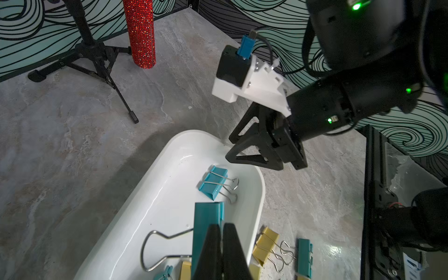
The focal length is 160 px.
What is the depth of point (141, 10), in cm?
21.5
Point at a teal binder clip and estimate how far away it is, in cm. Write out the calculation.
Pixel: (210, 187)
Endpoints: (206, 176), (237, 196)
Apparent span = √((237 − 206)² + (196 − 176)²) = 37 px
Physical span ≈ 6.7 cm
Distance = focal length × physical span / apparent span = 160 × 6.7 / 37 = 29.0 cm
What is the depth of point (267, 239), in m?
0.261
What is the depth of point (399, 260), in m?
0.317
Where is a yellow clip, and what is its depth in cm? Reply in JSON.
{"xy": [268, 238], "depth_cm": 26.2}
